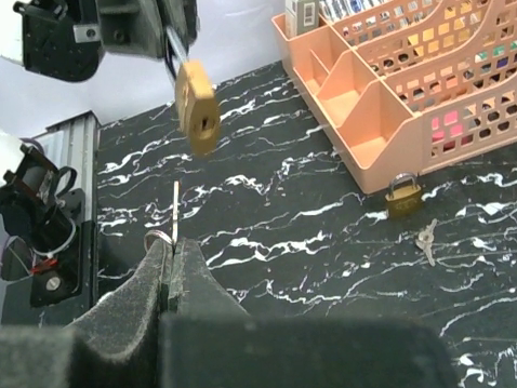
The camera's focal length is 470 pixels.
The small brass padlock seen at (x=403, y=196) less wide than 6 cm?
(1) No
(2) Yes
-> 2
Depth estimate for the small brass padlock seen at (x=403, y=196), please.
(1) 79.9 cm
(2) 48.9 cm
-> 2
